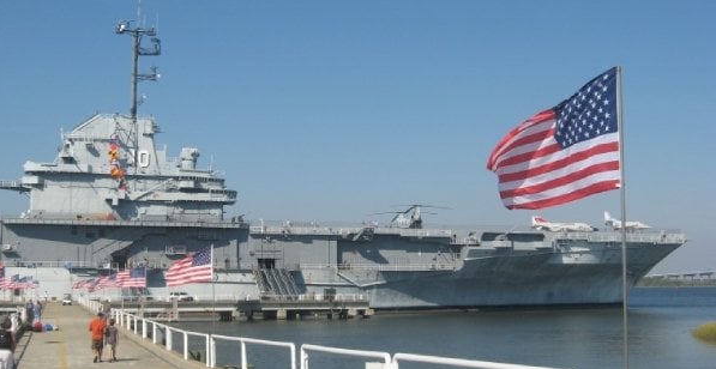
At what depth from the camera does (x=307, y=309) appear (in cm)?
5622

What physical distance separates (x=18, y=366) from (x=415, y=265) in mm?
41514

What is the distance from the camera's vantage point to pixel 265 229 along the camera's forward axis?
5838 centimetres

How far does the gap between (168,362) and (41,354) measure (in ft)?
13.4

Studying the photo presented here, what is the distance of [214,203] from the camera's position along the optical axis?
194 feet

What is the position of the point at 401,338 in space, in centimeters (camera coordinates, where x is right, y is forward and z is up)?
(191, 4131, -683)

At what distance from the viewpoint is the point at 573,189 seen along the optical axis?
39.0 ft

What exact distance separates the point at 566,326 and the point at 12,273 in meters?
31.1

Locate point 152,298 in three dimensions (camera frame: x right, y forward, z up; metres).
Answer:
(-12.19, 55.41, -6.81)

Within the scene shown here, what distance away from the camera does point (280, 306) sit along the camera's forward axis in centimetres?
5512

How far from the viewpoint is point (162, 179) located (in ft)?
196

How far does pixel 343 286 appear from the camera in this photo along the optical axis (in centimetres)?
5815

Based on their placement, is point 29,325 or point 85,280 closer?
point 29,325

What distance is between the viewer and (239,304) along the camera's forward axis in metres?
54.8

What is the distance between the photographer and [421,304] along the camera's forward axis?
59.5 metres

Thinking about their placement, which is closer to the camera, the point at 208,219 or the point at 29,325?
the point at 29,325

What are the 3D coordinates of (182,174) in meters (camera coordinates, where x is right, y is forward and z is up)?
(-11.23, 59.76, 0.65)

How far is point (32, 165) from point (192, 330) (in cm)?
1802

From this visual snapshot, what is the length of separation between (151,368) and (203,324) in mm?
34993

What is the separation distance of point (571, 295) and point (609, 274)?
285 cm
